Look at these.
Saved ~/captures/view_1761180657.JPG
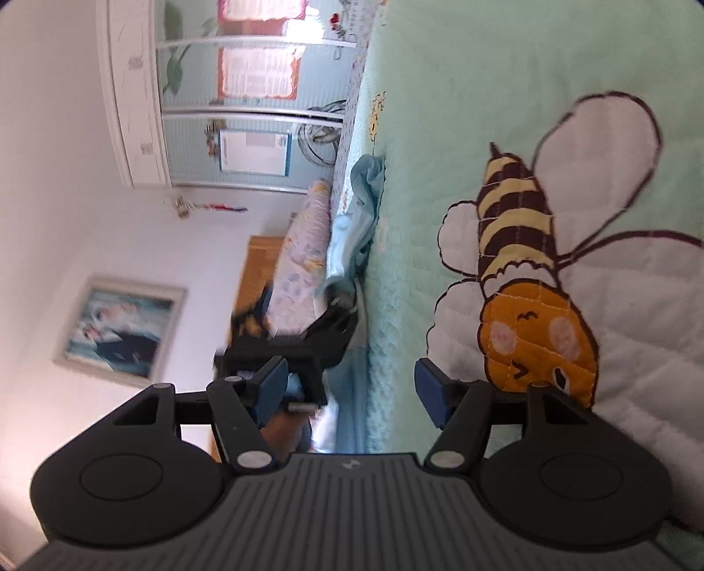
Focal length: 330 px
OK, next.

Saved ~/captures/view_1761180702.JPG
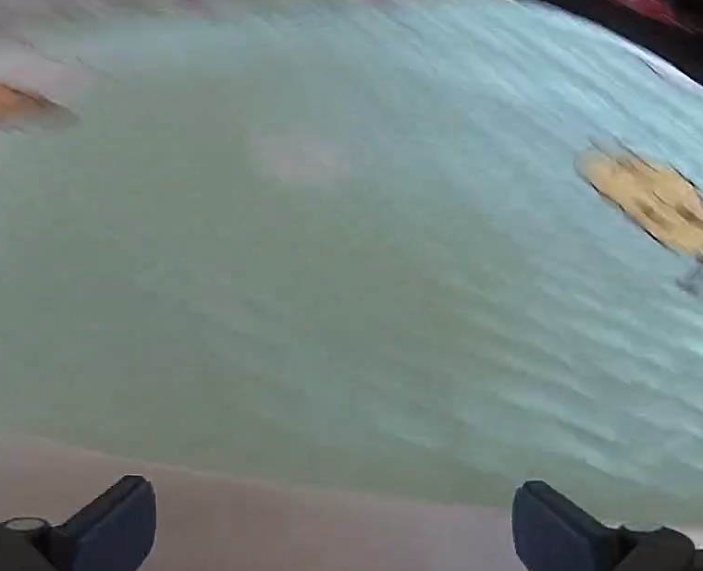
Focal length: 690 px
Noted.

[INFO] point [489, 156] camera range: 0.40 m
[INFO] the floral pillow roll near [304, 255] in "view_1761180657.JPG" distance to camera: 1.47 m
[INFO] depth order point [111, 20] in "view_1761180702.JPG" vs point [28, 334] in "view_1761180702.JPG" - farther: Point [111, 20] in "view_1761180702.JPG"
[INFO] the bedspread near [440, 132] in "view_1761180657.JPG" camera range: 0.19 m
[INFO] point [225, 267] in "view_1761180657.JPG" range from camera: 2.23 m
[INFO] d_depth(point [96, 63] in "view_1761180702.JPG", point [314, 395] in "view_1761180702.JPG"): 0.27 m
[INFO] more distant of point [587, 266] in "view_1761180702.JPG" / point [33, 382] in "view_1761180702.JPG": Point [587, 266] in "view_1761180702.JPG"
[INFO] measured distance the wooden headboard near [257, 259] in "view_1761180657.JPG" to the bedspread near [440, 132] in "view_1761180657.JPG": 2.06 m
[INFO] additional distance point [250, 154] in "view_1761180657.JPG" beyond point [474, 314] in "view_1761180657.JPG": 2.42 m
